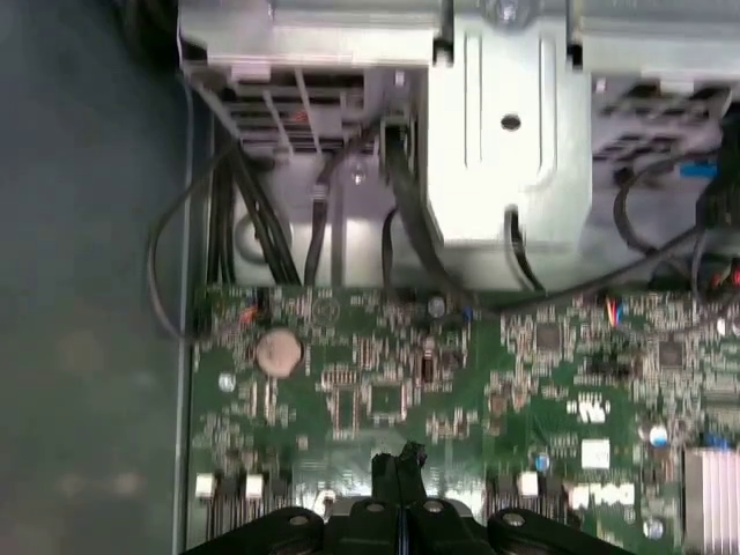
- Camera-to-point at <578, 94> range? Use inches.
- 5.3 in
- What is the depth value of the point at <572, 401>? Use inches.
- 8.3 in
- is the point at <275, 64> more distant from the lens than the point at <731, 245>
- nope
